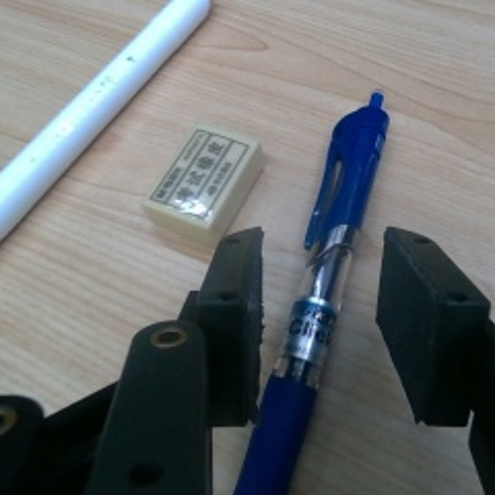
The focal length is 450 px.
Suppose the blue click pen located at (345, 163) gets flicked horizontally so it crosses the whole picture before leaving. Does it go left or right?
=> left
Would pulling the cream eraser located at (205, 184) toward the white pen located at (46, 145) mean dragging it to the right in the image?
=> no
